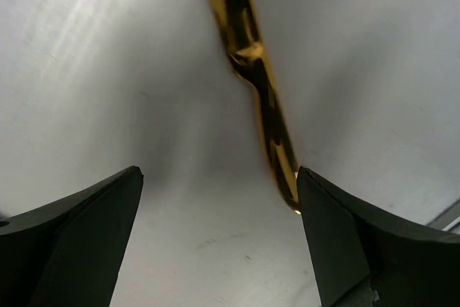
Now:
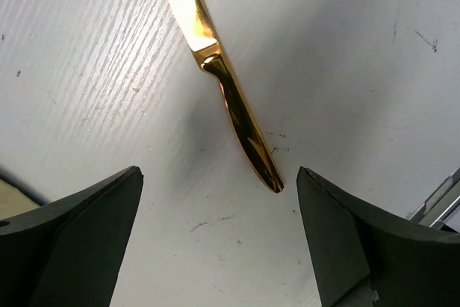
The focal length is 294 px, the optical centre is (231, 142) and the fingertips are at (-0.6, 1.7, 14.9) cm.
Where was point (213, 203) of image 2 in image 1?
[225, 221]
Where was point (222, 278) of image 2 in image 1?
[224, 290]
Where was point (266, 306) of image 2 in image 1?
out of view
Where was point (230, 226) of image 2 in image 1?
[240, 243]
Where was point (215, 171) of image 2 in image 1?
[233, 189]
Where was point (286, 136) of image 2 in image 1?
[317, 153]
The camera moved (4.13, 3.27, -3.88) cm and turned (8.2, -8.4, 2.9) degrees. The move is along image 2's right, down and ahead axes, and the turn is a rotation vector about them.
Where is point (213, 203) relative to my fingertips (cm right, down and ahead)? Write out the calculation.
Same point in image 1: (225, 221)
Lens distortion: small
Without the rotation = (225, 221) rotated by (-8.2, 8.4, -2.9) degrees = (275, 268)
Shift in y = 268 - 203 = 65 px
Pixels from centre = 268 - 142 = 126 px
Depth = (focal length * move down - pixels from centre * move ahead) / shift = (294 * 3.27 - 126 * (-3.88)) / 65 = (961.38 - (-488.88)) / 65 = 1450.26 / 65 = 22.3 cm
Right of the camera = (x - centre x) * depth / focal length = (213 - 231) * 22.3 / 294 = -1.4 cm
Down from the camera = (y - centre y) * depth / focal length = (203 - 142) * 22.3 / 294 = 4.6 cm
Offset = (right, down, depth) - fingertips = (-1.4, 4.6, 22.3) - (-0.6, 1.7, 14.9) = (-0.8, 2.9, 7.4) cm
Between the fingers? no
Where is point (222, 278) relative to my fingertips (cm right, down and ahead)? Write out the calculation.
Same point in image 1: (224, 290)
Lens distortion: small
Without the rotation = (224, 290) rotated by (-8.2, 8.4, -2.9) degrees = (278, 348)
Shift in y = 348 - 278 = 70 px
Pixels from centre = 348 - 142 = 206 px
Depth = (focal length * move down - pixels from centre * move ahead) / shift = (294 * 3.27 - 206 * (-3.88)) / 70 = (961.38 - (-799.28)) / 70 = 1760.66 / 70 = 25.2 cm
Right of the camera = (x - centre x) * depth / focal length = (222 - 231) * 25.2 / 294 = -0.8 cm
Down from the camera = (y - centre y) * depth / focal length = (278 - 142) * 25.2 / 294 = 11.7 cm
Offset = (right, down, depth) - fingertips = (-0.8, 11.7, 25.2) - (-0.6, 1.7, 14.9) = (-0.2, 10.0, 10.3) cm
Between the fingers? no
